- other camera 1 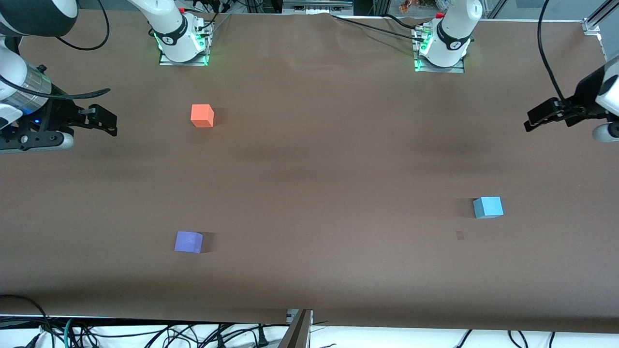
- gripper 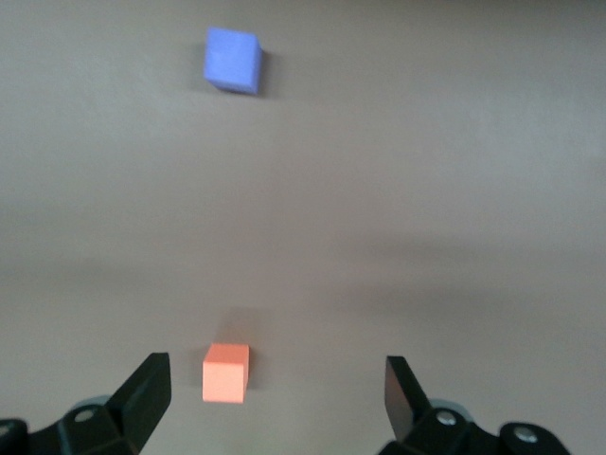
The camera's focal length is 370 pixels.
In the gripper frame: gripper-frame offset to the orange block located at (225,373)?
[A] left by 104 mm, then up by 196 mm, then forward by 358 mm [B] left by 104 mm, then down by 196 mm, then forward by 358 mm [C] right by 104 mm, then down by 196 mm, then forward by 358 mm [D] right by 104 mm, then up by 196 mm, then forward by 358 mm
B
